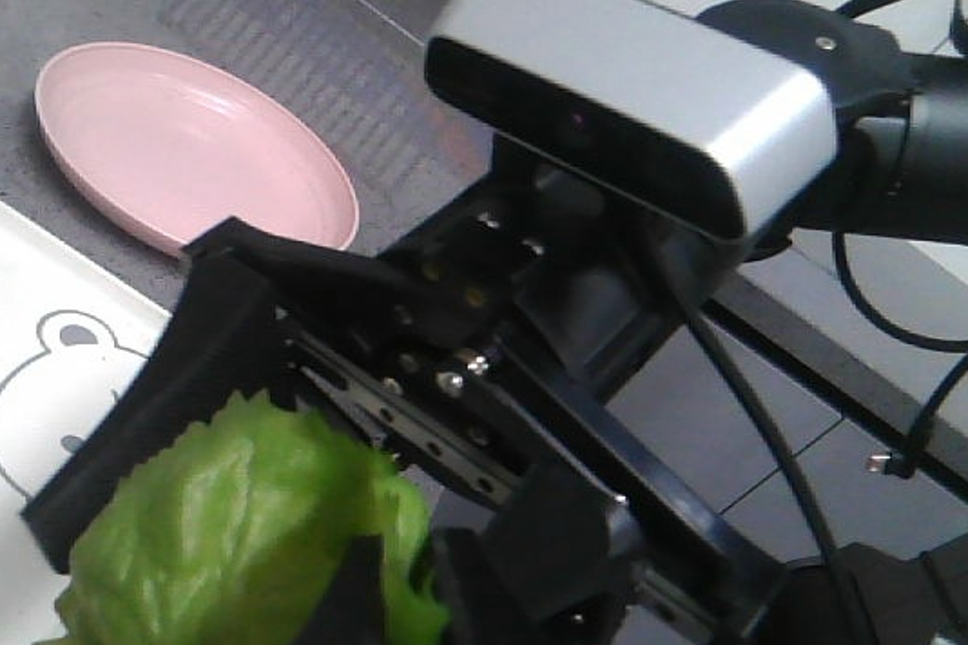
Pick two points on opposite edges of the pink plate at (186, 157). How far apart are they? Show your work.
Actual size ≈ 19.3 cm
Endpoints: (37, 83), (350, 239)
Size in pixels = sqrt((350 - 37)^2 + (239 - 83)^2) = 350 px
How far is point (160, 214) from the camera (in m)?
0.499
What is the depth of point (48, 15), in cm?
59.3
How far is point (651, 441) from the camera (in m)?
1.081
